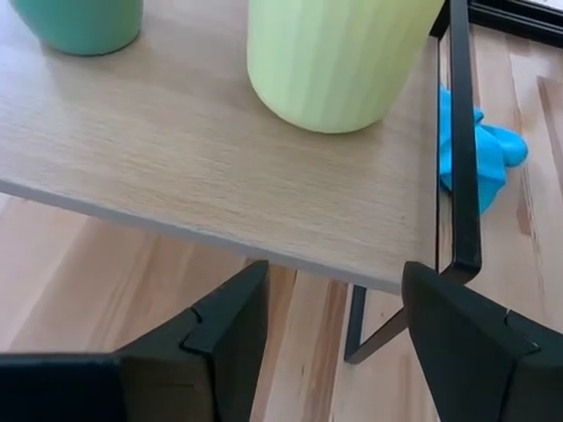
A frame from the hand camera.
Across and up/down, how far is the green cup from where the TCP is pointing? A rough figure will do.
0.12 m left; 0.08 m up
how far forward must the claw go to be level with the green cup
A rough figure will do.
0.11 m
